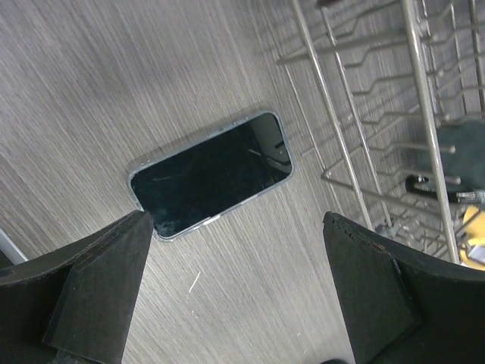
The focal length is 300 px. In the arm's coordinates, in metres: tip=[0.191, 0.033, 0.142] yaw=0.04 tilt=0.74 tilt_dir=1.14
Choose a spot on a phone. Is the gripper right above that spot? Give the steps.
Phone: pixel (202, 181)
Where the gripper would land: (183, 174)
Gap right in the image ≈ 0.018 m
Gap up in the image ≈ -0.008 m
Image right, in the arm's axes = (cos(yaw), sin(yaw)) = (cos(0.04), sin(0.04)) = (0.999, 0.040)
Image up, in the arm's axes = (-sin(yaw), cos(yaw)) = (-0.040, 0.999)
Move = gap right × image right + gap up × image up = 0.018 × (0.999, 0.040) + (-0.008) × (-0.040, 0.999) = (0.018, -0.007) m
New position = tip + move = (0.191, 0.033) + (0.018, -0.007) = (0.209, 0.026) m
Distance to move = √(0.018² + (-0.007)²) = 0.019 m
Lined up (within 0.02 m)? 0.019 < 0.02, so yes
